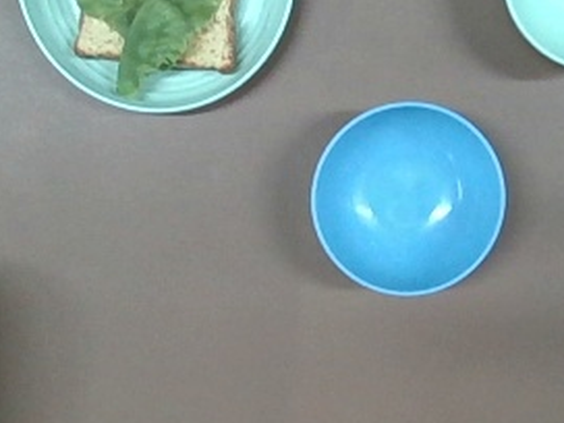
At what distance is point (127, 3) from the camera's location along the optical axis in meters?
0.581

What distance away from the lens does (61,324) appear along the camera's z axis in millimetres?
644

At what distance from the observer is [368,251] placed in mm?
592

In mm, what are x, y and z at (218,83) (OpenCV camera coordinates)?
(-46, -93, 598)

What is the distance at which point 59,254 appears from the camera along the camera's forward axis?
0.637 meters

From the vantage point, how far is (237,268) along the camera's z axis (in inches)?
24.81

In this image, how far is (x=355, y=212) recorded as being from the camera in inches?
23.53

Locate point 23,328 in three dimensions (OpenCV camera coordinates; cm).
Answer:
(-20.5, 9.4, 64.6)

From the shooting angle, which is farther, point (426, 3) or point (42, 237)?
point (42, 237)

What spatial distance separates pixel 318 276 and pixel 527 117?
20.0 cm

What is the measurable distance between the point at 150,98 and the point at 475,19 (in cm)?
24.7

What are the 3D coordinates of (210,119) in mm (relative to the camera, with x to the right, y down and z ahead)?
(-53, -69, 618)

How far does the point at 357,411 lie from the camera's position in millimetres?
636

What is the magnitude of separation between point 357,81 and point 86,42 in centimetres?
20.0

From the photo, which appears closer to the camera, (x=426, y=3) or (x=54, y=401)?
(x=426, y=3)

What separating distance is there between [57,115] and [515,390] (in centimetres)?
41.6

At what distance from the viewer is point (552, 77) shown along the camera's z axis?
1.957ft

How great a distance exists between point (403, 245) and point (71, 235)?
0.843 feet

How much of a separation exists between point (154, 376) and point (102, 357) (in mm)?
44

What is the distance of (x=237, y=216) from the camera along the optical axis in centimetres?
62.5

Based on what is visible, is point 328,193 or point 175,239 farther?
point 175,239
